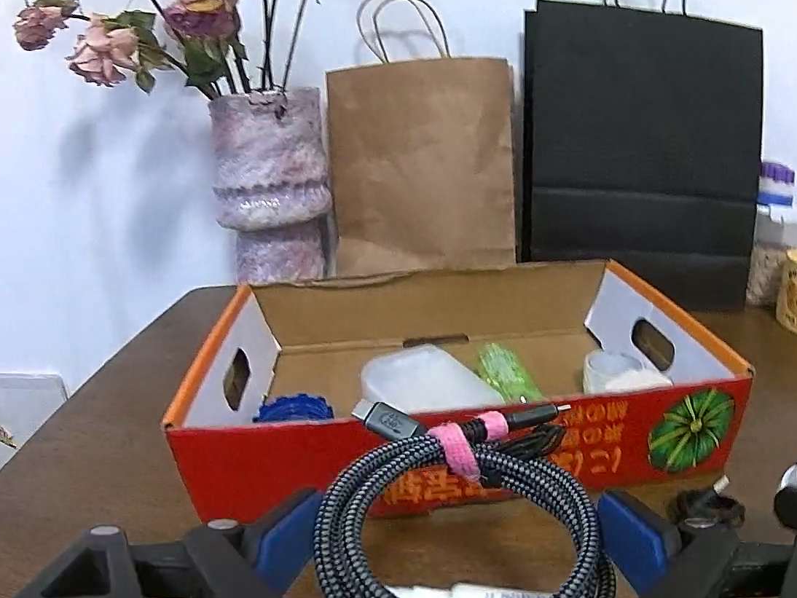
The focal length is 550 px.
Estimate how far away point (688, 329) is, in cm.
36.7
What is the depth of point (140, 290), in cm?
71.7
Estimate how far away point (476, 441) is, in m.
0.183
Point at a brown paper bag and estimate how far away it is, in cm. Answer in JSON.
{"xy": [419, 135], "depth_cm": 56.2}
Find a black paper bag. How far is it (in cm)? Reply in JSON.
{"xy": [642, 108], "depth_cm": 49.7}
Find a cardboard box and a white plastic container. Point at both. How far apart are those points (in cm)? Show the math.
Cardboard box: at (282, 339), depth ~ 47.7 cm
White plastic container: at (419, 378), depth ~ 35.9 cm
Offset in the image plane ~ 14.0 cm
Depth offset = 47.7 - 35.9 = 11.8 cm
Total distance = sqrt(offset in the image plane**2 + depth offset**2) = sqrt(14.0**2 + 11.8**2) = 18.3 cm
